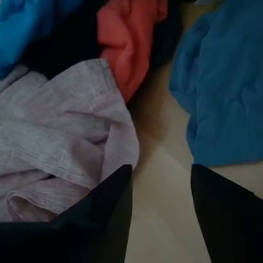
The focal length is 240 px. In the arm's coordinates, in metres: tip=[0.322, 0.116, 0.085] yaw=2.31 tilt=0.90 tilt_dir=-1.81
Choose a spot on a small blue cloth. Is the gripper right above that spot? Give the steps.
Small blue cloth: at (247, 80)
Spot straight below the gripper: (221, 190)
Gap right in the image ≈ 0.034 m
Gap up in the image ≈ 0.067 m
Image right, in the arm's axes = (cos(yaw), sin(yaw)) = (cos(2.31), sin(2.31)) = (-0.674, 0.739)
Image up, in the arm's axes = (-sin(yaw), cos(yaw)) = (-0.739, -0.674)
Move = gap right · image right + gap up · image up = 0.034 · (-0.674, 0.739) + 0.067 · (-0.739, -0.674) = (-0.072, -0.020) m
Goal = tip + move = (0.322, 0.116) + (-0.072, -0.020) = (0.250, 0.096) m
Distance to move = √((-0.072)² + (-0.020)²) = 0.075 m
Lined up (within 0.02 m)? 0.075 ≥ 0.02, so no
